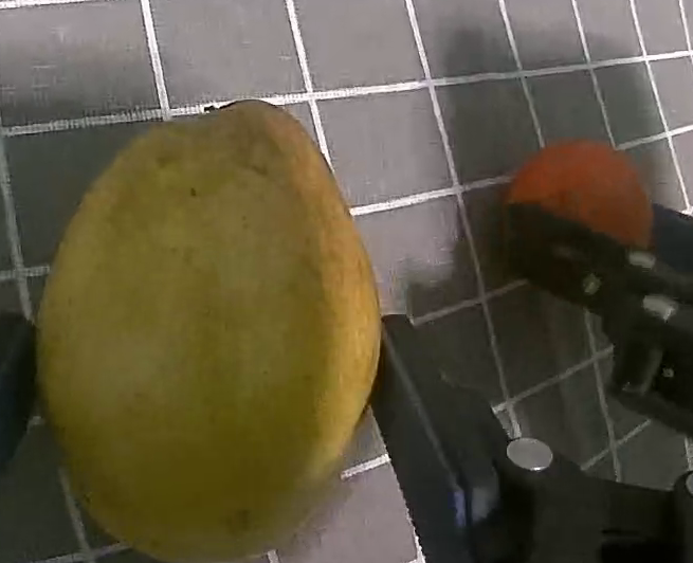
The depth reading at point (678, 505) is 3.1 inches.
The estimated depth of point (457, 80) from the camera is 7.5 inches.
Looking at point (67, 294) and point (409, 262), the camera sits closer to point (67, 294).
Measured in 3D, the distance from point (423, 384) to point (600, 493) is 1.3 inches.
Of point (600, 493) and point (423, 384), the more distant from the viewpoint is point (423, 384).
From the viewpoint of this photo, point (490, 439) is 3.5 inches away.
